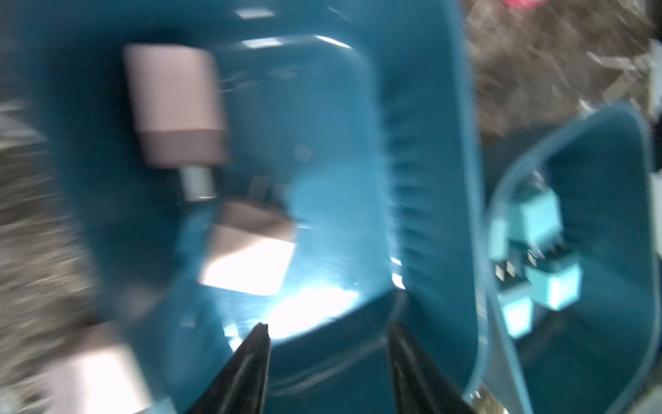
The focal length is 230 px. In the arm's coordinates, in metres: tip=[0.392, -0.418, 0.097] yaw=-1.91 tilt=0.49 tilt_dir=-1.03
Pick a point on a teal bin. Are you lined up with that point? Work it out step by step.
Teal bin: pixel (345, 79)
Going straight down, the gripper lands at: (294, 269)
Gap right in the picture: about 0.037 m
Gap up in the picture: about 0.121 m
Picture right, in the arm's axes = (cos(yaw), sin(yaw)) = (cos(-1.91), sin(-1.91)) = (-0.333, -0.943)
Picture up, in the arm's axes = (-sin(yaw), cos(yaw)) = (0.943, -0.333)
Move = gap right * picture right + gap up * picture up = 0.037 * (-0.333, -0.943) + 0.121 * (0.943, -0.333) = (0.102, -0.075) m
New position = tip + move = (0.392, -0.418) + (0.102, -0.075) = (0.494, -0.493) m
Length of the move = sqrt(0.102^2 + (-0.075)^2) = 0.127 m
Lined up (within 0.02 m)? 0.127 >= 0.02, so no
